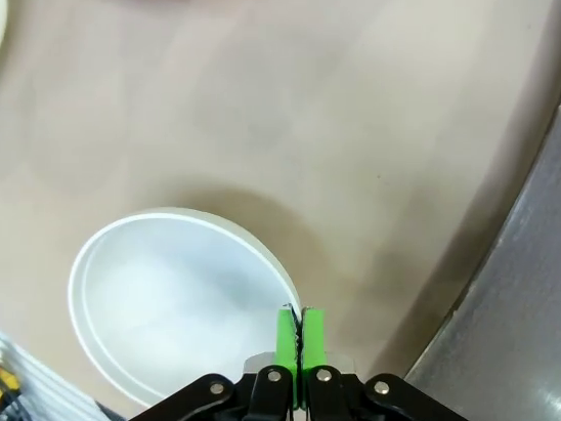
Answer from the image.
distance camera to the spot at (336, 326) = 20.1 cm
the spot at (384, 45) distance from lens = 15.9 cm
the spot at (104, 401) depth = 26.3 cm
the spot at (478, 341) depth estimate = 18.4 cm
